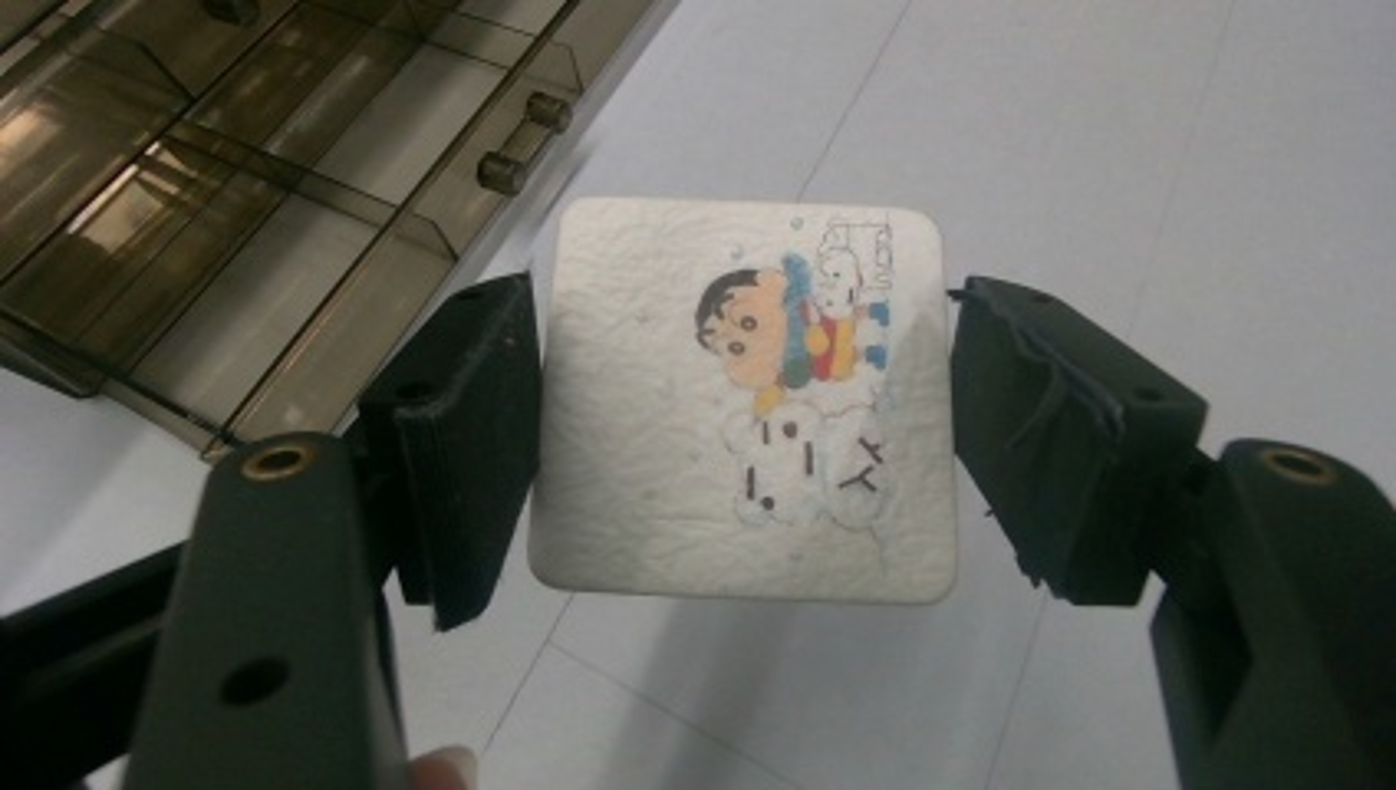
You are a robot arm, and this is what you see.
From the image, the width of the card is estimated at 5.5cm.
